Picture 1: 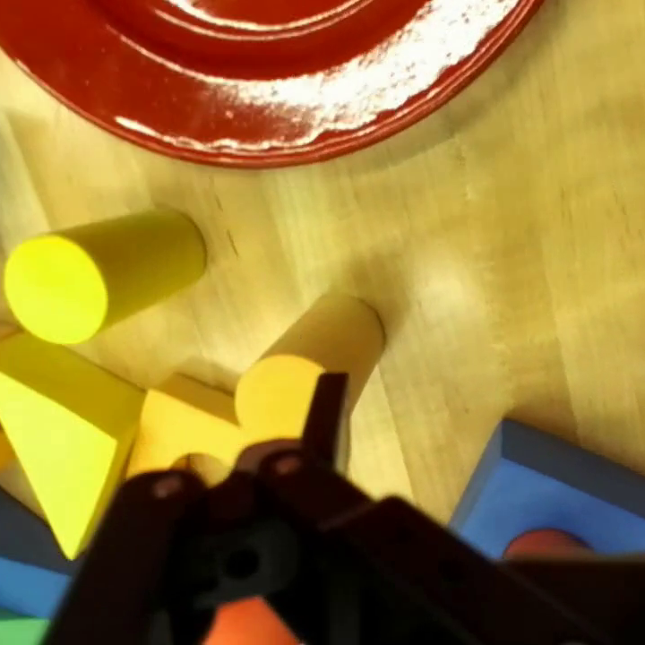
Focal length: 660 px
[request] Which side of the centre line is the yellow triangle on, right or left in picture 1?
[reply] Left
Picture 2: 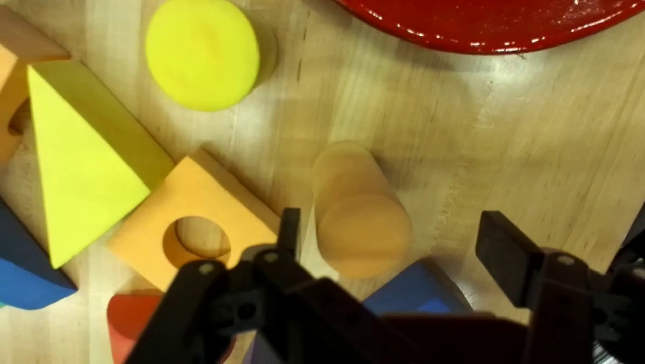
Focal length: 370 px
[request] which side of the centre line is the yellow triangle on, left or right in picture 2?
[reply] Left
